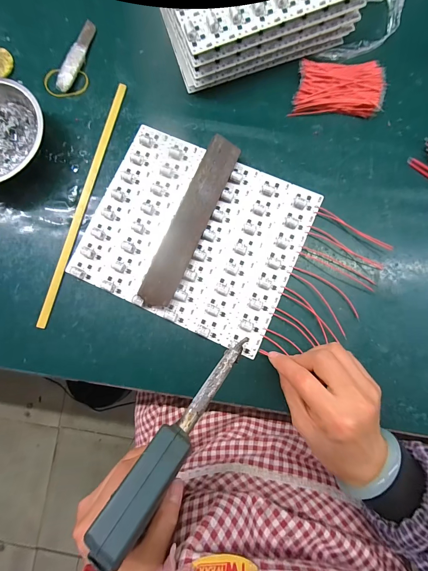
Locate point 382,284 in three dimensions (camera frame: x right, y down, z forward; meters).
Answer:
(0.187, -0.001, 0.305)

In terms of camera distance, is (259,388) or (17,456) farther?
(17,456)

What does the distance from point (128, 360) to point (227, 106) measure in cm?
33.0

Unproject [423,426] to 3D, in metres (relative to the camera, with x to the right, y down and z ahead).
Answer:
(0.215, 0.144, 0.282)

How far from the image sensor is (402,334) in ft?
0.979

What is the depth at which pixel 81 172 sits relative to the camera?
1.118ft

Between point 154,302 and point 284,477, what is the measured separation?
0.237 meters

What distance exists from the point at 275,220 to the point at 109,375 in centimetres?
25.8

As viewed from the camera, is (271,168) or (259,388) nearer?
(259,388)

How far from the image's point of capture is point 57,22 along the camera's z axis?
366 millimetres

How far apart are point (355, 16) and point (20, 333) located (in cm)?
53.6

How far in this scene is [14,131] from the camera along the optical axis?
34.1cm

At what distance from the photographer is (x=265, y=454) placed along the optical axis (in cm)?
30.9

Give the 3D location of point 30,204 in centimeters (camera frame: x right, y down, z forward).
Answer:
(-22.7, -10.0, 34.0)

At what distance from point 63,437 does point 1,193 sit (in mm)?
976

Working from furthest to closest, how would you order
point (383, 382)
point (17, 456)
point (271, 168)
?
point (17, 456)
point (271, 168)
point (383, 382)

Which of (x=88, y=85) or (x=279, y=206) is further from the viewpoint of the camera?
(x=88, y=85)

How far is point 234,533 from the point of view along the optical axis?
22.0cm

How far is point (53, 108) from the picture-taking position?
35.6 cm

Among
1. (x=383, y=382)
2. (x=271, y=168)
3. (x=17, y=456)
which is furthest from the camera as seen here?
(x=17, y=456)

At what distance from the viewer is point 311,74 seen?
1.077 feet

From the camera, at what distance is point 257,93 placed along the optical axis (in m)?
0.346

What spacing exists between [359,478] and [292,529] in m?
0.076
